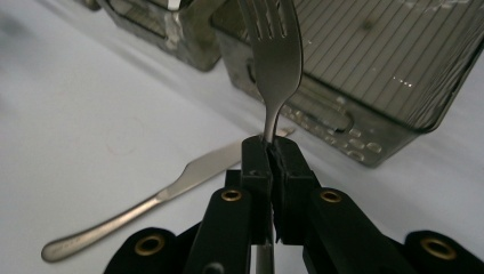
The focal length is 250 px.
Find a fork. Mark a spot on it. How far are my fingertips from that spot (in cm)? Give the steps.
Where the fingertips would meet: pixel (261, 151), depth ≈ 11.2 cm
Fork: pixel (269, 19), depth ≈ 9.2 cm
Forward = object depth − fingertip depth = 9.2 − 11.2 = -2.0 cm
Right of the fingertips ≈ 0.2 cm
Down from the fingertips ≈ -5.0 cm
Total distance = √(forward² + right² + down²) = √((-2.0)² + 0.2² + (-5.0)²) = 5.4 cm
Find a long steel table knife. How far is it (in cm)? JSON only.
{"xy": [210, 164], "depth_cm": 21.1}
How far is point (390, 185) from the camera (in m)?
0.181
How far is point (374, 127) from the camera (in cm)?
13.9
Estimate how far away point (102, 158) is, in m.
0.232
